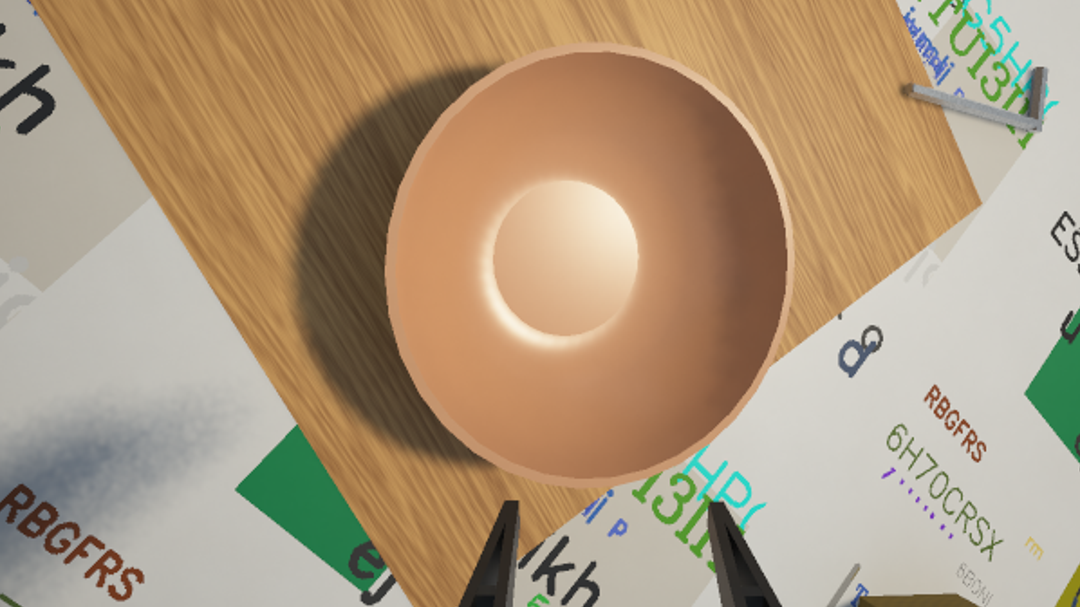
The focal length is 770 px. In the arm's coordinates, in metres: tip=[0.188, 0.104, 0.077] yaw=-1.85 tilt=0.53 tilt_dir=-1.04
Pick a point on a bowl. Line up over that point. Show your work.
Bowl: pixel (589, 264)
Where the gripper would land: (458, 378)
Gap right in the image ≈ 0.053 m
Gap up in the image ≈ 0.034 m
Image right, in the arm's axes = (cos(yaw), sin(yaw)) = (cos(-1.85), sin(-1.85)) = (-0.276, -0.961)
Image up, in the arm's axes = (-sin(yaw), cos(yaw)) = (0.961, -0.276)
Move = gap right · image right + gap up · image up = 0.053 · (-0.276, -0.961) + 0.034 · (0.961, -0.276) = (0.018, -0.060) m
New position = tip + move = (0.188, 0.104) + (0.018, -0.060) = (0.206, 0.044) m
Distance to move = √(0.018² + (-0.060)²) = 0.063 m
Lined up already (within 0.02 m)? 0.063 ≥ 0.02, so no
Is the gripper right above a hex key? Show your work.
Hex key: pixel (990, 111)
Where the gripper would land: (458, 378)
Gap right in the image ≈ 0.254 m
Gap up in the image ≈ 0.100 m
Image right, in the arm's axes = (cos(yaw), sin(yaw)) = (cos(-1.85), sin(-1.85)) = (-0.276, -0.961)
Image up, in the arm's axes = (-sin(yaw), cos(yaw)) = (0.961, -0.276)
Move = gap right · image right + gap up · image up = 0.254 · (-0.276, -0.961) + 0.100 · (0.961, -0.276) = (0.026, -0.272) m
New position = tip + move = (0.188, 0.104) + (0.026, -0.272) = (0.214, -0.168) m
Distance to move = √(0.026² + (-0.272)²) = 0.273 m
Lined up (within 0.02 m)? 0.273 ≥ 0.02, so no
